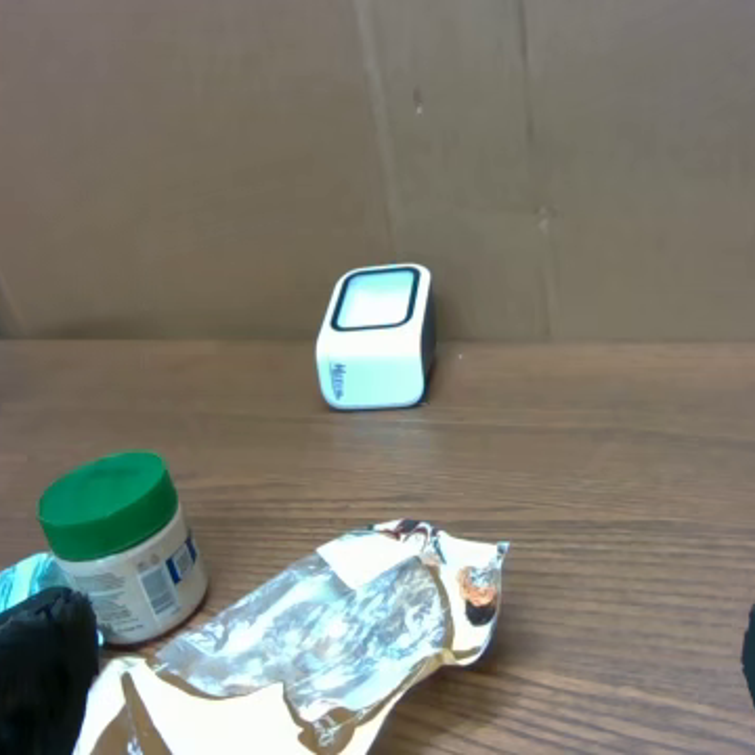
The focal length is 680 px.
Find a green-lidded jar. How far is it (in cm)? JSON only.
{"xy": [110, 512], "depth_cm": 32.8}
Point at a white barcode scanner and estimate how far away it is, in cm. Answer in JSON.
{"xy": [376, 336], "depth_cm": 55.1}
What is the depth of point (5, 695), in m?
0.076
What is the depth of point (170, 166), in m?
0.735
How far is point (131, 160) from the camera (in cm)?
75.2
